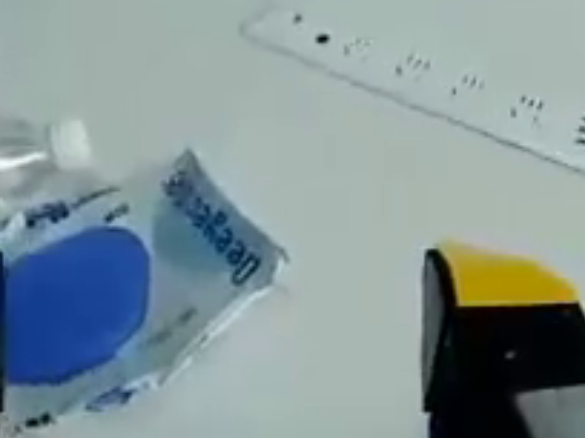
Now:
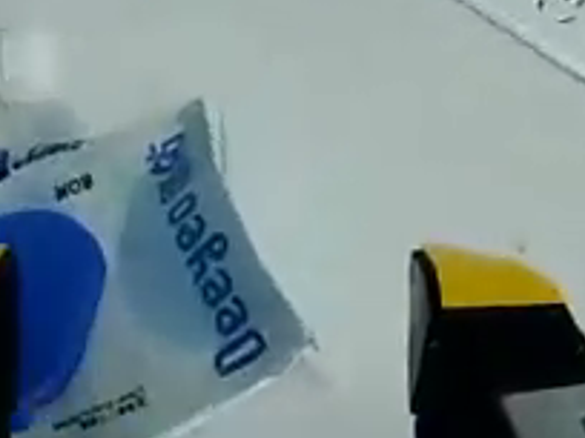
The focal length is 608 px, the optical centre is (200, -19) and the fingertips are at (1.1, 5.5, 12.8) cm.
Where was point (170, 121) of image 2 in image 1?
[171, 165]
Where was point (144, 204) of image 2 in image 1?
[165, 215]
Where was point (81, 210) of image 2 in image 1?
[126, 224]
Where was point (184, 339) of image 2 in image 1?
[209, 275]
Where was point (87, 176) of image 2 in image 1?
[124, 205]
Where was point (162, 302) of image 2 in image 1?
[189, 261]
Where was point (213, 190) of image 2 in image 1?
[212, 191]
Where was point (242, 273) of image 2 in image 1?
[239, 228]
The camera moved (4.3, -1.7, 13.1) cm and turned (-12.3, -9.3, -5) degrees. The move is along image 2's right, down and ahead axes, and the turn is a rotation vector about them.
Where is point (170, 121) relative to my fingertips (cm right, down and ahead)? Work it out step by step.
Match in image 1: (171, 165)
Lens distortion: too large to triangulate
Depth by eye: about 21.5 cm
Right of the camera: about -1.1 cm
Down from the camera: about 5.1 cm
From the fingertips = (right, down, depth) - fingertips = (-1.1, 5.1, 21.5) - (1.1, 5.5, 12.8) = (-2.2, -0.4, 8.7) cm
Between the fingers? no
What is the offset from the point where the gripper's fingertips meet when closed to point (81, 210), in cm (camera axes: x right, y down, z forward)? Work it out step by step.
Match in image 1: (126, 224)
Lens distortion: noticeable, but triangulation still works here
Without the rotation = (126, 224) rotated by (12.3, 9.3, 5) degrees = (213, 79)
Parallax in x = 213 - 81 = 132 px
Pixels from centre = 213 - 200 = 13 px
Depth = (focal length * move right - pixels from centre * move ahead) / parallax = (608 * 4.3 - 13 * 13.1) / 132 = (2614.4 - 170.3) / 132 = 2444.1 / 132 = 18.5 cm
Right of the camera: about -3.9 cm
Down from the camera: about 7.5 cm
From the fingertips = (right, down, depth) - fingertips = (-3.9, 7.5, 18.5) - (1.1, 5.5, 12.8) = (-5.0, 2.0, 5.7) cm
Between the fingers? no
